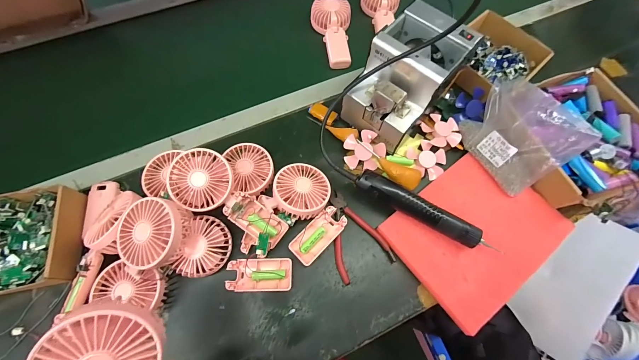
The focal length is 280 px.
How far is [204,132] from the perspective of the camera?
509mm

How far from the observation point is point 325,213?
44.3 cm

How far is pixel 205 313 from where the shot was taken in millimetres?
403

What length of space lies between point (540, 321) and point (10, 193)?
100.5 centimetres

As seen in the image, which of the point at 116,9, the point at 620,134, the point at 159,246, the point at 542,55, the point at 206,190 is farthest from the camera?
the point at 116,9

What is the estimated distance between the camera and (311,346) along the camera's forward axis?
38.3 centimetres

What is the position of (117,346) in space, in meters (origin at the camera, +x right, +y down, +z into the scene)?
(-0.162, 0.134, 0.221)

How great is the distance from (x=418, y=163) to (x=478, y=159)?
0.100 metres

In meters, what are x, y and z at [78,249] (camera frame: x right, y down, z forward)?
(-0.362, 0.104, 0.412)

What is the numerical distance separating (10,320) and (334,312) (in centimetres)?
45.2

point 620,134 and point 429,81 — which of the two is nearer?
point 429,81

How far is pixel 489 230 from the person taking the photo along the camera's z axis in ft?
1.444

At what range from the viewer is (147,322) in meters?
0.235

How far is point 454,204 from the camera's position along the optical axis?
0.458m

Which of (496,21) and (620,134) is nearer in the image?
(620,134)

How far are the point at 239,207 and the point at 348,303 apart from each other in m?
0.214

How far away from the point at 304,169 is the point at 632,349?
2.497 ft

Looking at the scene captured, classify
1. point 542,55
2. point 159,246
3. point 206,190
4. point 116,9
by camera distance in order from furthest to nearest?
point 116,9 → point 542,55 → point 206,190 → point 159,246

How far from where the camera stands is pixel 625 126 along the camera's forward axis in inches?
18.05

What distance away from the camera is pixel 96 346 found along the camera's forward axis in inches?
8.55

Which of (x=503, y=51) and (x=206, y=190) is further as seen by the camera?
(x=503, y=51)

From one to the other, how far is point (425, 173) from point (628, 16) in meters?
0.754

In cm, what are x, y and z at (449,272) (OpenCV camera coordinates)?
(20.0, 14.3, 42.4)
